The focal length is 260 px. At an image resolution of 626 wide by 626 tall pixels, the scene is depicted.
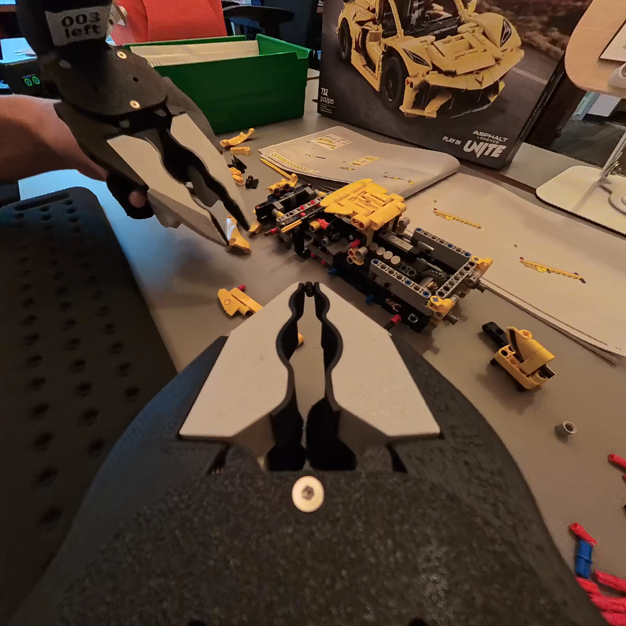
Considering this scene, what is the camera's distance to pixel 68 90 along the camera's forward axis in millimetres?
177

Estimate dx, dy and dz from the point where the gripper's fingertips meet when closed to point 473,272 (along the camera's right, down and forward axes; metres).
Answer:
(0.135, -0.018, 0.067)

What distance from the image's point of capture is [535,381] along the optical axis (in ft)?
0.593

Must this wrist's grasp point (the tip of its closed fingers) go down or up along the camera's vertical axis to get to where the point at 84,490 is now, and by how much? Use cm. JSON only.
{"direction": "down", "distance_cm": 10.8}

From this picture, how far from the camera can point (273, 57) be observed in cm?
45.0

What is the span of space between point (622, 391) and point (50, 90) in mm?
462

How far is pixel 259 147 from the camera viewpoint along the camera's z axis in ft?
1.512

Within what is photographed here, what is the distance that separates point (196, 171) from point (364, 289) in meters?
0.184

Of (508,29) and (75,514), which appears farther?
(508,29)

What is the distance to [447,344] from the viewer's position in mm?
219

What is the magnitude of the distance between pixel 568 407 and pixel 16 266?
466 mm

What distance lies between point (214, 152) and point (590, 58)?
15.81 inches

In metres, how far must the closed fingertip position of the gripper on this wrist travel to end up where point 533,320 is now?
0.216

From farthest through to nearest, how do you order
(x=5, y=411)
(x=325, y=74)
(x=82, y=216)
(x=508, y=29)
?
(x=325, y=74) → (x=508, y=29) → (x=82, y=216) → (x=5, y=411)

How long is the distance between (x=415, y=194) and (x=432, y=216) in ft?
0.177

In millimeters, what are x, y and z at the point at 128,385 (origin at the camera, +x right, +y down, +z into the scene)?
(-121, 48, 172)

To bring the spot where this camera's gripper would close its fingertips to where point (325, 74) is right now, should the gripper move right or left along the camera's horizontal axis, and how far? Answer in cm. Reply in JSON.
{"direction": "right", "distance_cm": 2.6}

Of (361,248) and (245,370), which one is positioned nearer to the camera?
(245,370)

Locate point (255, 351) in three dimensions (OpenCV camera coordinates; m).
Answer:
(-0.019, 0.013, 0.088)

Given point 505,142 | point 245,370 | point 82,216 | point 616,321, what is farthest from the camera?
point 505,142

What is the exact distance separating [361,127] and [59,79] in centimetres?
48.4

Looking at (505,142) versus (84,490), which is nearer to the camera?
(84,490)

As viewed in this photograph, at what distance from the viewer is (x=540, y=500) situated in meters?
0.153

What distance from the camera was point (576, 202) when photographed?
1.154 feet

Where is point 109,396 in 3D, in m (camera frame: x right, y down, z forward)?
(-0.130, 0.053, 0.167)

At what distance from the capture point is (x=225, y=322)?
0.229 m

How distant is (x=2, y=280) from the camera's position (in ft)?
0.742
